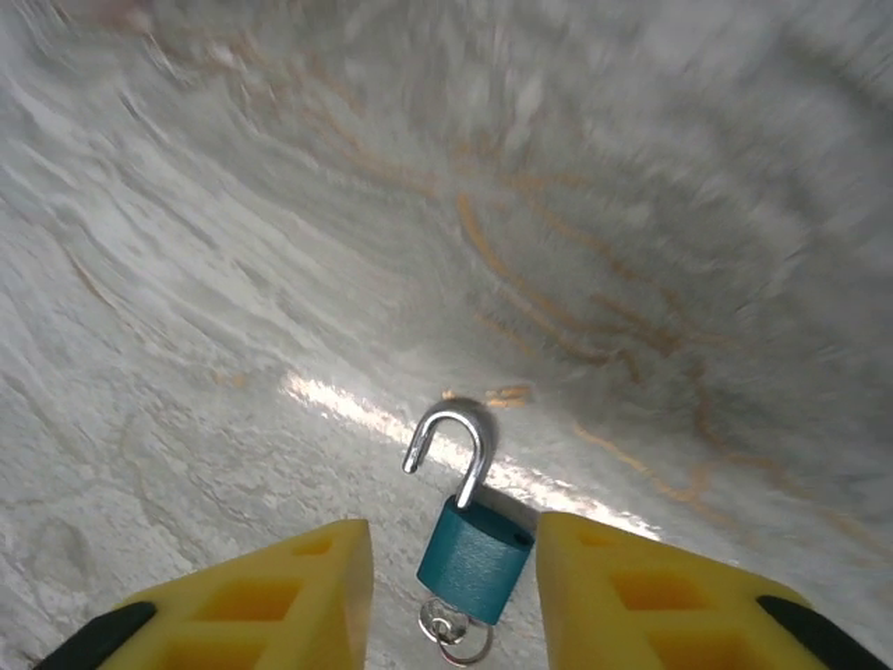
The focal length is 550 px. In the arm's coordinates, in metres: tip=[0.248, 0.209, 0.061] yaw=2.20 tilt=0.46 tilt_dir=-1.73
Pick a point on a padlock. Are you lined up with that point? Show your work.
Padlock: at (475, 557)
Spot straight below the gripper: (515, 452)
Offset right in the picture ≈ -0.008 m
Offset up in the picture ≈ -0.025 m
Picture right, in the arm's axes = (cos(yaw), sin(yaw)) = (cos(2.20), sin(2.20)) = (-0.589, 0.808)
Picture up, in the arm's axes = (-sin(yaw), cos(yaw)) = (-0.808, -0.589)
Move = offset right × picture right + offset up × picture up = -0.008 × (-0.589, 0.808) + (-0.025) × (-0.808, -0.589) = (0.025, 0.008) m
New position = tip + move = (0.248, 0.209) + (0.025, 0.008) = (0.273, 0.217) m
Distance to move = √(0.025² + 0.008²) = 0.026 m
Lined up (within 0.02 m)? 0.026 ≥ 0.02, so no
